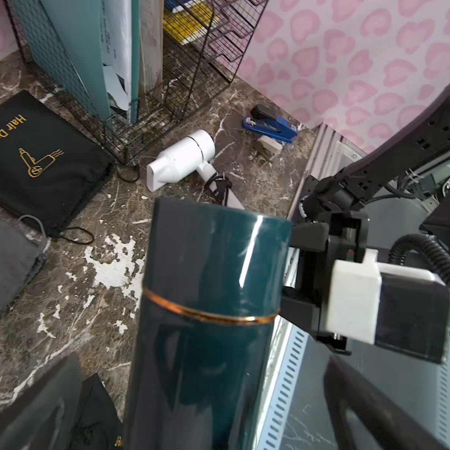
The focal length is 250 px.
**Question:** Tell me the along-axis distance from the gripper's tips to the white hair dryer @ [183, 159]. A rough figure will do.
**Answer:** Something like 17 inches.

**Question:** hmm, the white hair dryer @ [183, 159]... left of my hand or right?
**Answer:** It's left for the white hair dryer @ [183, 159].

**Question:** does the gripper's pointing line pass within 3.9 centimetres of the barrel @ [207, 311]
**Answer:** Yes

